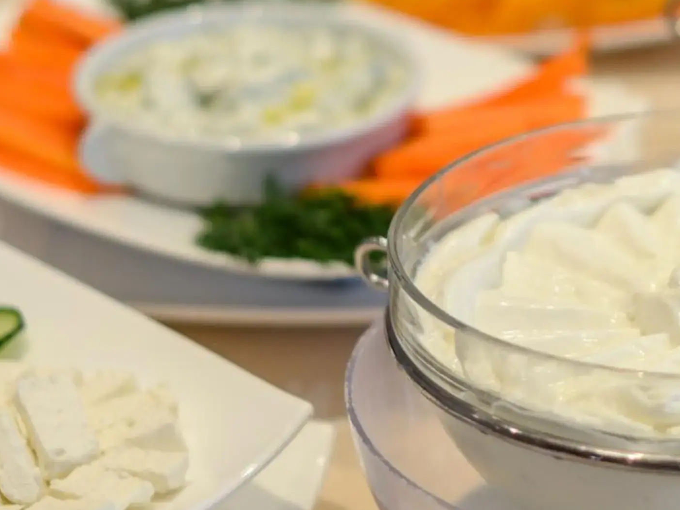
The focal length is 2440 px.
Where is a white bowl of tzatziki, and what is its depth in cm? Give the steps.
Position in the image: (241, 101)
Edges: (89, 116), (416, 84)
Size in the image = sqrt((416 - 89)^2 + (116 - 84)^2) = 329 px
Real size: about 12.3 cm
Distance = focal length * real size / size in the image = 2440 * 12.3 / 329 = 91.2 cm
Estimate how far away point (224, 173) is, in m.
0.883
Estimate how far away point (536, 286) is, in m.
0.724
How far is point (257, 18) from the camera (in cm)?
97.8
